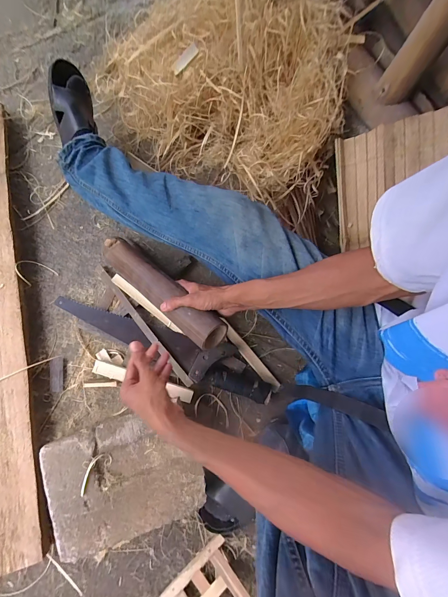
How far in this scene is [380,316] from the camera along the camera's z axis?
472 mm

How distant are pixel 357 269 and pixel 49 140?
2.801 feet

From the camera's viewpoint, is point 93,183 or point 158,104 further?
point 158,104

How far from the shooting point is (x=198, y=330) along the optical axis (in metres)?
0.487

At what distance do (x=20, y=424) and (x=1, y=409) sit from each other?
49mm

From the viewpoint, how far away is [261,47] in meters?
0.703

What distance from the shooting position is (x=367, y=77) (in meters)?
0.682

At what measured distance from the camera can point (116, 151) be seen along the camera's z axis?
648 millimetres

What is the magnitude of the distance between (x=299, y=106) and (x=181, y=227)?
0.413 metres

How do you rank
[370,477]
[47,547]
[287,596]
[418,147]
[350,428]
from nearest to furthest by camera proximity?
1. [287,596]
2. [370,477]
3. [350,428]
4. [47,547]
5. [418,147]

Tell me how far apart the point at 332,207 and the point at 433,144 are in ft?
0.810

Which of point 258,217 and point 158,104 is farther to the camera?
point 158,104

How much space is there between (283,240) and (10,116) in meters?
0.829

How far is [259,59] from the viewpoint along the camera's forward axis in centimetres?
68.3

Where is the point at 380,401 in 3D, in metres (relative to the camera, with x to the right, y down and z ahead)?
(0.207, 0.144, 0.416)

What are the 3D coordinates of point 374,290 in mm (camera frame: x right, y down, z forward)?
(202, -8, 427)

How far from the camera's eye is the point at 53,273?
65.1 cm

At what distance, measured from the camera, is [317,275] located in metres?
0.445

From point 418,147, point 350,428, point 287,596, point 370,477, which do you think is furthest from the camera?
point 418,147

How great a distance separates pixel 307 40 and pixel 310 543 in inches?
35.35

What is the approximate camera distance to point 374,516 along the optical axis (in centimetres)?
26.8

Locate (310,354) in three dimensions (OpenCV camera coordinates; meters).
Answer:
(0.132, 0.092, 0.472)

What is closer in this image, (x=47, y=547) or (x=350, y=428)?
(x=350, y=428)
